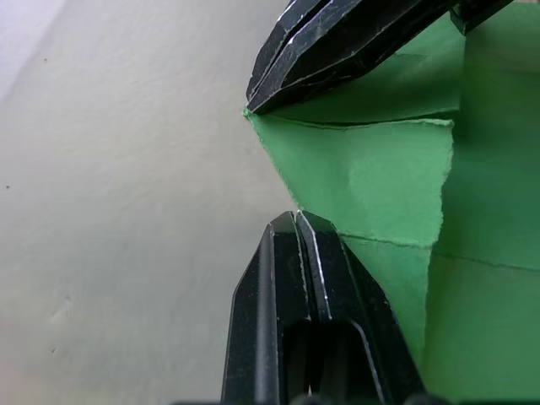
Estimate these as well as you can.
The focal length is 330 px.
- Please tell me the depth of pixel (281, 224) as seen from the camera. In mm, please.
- 83 mm
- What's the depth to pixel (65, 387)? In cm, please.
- 8.9 cm
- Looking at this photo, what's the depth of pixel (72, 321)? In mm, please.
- 96 mm
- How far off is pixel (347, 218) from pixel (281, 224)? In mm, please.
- 24 mm
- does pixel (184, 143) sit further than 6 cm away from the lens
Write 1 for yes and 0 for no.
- 1
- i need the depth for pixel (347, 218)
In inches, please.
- 3.8 in
